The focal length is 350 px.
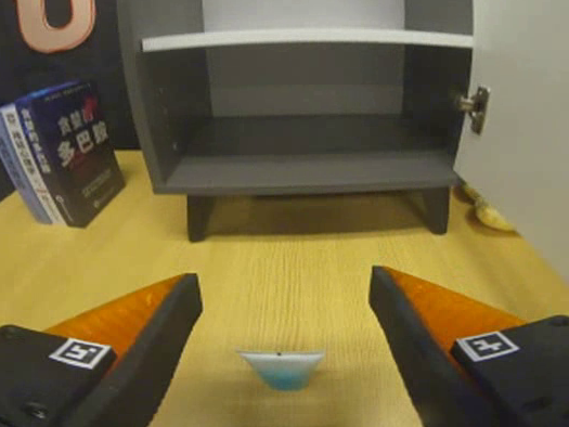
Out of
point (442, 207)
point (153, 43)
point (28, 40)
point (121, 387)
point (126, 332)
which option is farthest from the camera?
point (28, 40)

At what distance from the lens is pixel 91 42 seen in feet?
2.337

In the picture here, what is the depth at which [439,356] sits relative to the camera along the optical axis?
8.7cm

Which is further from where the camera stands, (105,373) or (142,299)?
(142,299)

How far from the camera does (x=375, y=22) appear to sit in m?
0.522

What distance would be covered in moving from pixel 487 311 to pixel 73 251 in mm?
502

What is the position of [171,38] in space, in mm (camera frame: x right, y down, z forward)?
(-118, -202, 310)

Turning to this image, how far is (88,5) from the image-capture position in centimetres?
64.6

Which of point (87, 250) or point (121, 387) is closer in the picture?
point (121, 387)

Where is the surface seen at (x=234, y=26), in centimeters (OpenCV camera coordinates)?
(-8.7, -36.5, 52.6)

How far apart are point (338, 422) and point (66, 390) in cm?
25.3

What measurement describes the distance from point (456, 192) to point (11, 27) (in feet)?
3.987

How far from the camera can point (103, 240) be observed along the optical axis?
0.470m

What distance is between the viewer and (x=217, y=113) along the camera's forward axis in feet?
2.073

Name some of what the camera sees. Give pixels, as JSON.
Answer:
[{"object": "wooden table", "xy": [296, 264]}, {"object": "grey cabinet", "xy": [301, 173]}]

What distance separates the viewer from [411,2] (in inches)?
17.75

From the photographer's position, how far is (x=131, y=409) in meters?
0.075

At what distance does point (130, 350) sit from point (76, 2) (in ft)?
3.198
